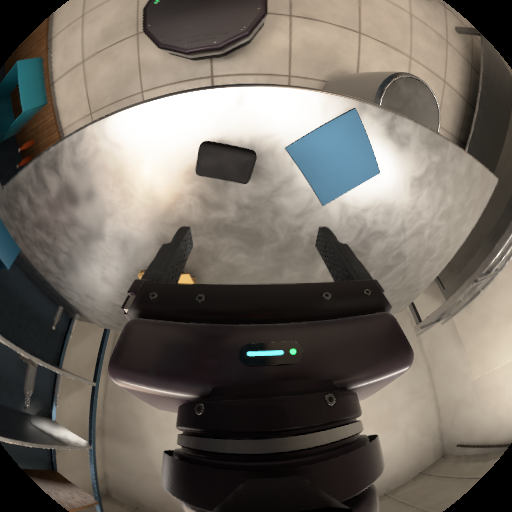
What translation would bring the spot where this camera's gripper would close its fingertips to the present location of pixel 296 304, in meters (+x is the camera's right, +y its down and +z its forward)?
(0.016, 0.036, -0.094)

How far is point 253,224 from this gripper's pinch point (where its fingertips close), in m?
0.190

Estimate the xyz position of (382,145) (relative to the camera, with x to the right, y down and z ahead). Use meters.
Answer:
(0.212, -0.185, 0.233)

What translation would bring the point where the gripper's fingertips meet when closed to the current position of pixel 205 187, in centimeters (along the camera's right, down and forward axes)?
(-8.0, -9.2, 12.3)

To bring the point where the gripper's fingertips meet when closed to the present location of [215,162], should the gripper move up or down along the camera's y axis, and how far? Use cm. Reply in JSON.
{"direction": "up", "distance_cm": 10.7}

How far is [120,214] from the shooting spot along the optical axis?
0.986ft

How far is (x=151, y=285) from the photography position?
0.075m

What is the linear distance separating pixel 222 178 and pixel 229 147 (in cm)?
4.5

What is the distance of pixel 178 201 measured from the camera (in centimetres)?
29.9

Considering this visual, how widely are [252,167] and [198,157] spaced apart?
0.075 metres

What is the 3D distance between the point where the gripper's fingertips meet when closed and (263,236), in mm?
211

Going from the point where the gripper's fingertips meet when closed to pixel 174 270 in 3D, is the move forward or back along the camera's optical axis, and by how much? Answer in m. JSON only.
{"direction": "back", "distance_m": 0.046}

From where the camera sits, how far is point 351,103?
18.9cm

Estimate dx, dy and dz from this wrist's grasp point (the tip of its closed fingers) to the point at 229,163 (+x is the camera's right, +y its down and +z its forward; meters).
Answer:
(-0.035, -0.105, 0.069)

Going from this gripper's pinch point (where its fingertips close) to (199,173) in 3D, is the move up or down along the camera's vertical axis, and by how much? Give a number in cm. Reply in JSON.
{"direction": "up", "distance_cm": 9.6}

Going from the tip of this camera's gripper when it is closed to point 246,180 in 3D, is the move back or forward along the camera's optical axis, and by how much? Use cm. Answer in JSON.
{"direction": "forward", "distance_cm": 9.1}

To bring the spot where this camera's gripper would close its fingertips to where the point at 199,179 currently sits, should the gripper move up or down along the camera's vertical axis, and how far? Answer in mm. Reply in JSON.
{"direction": "up", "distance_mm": 102}

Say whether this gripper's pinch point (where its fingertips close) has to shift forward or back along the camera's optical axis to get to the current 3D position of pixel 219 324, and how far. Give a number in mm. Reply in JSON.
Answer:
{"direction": "back", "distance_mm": 99}

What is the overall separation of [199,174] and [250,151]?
7.7 cm

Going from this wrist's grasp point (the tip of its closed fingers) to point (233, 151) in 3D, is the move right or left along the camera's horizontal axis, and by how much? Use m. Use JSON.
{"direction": "left", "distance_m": 0.029}
